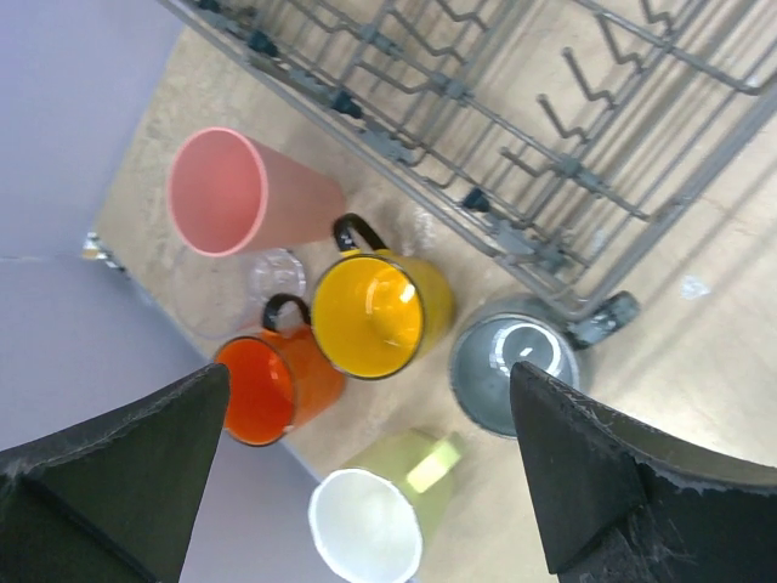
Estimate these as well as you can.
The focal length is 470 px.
After the wrist spins the camera half a turn around its viewing axis, where would the yellow mug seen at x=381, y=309 be relative to the pink cup seen at x=240, y=197: right or left? -> left
Which way should the gripper drift, right or left, to steer clear of the pink cup seen at x=240, y=197? -> right
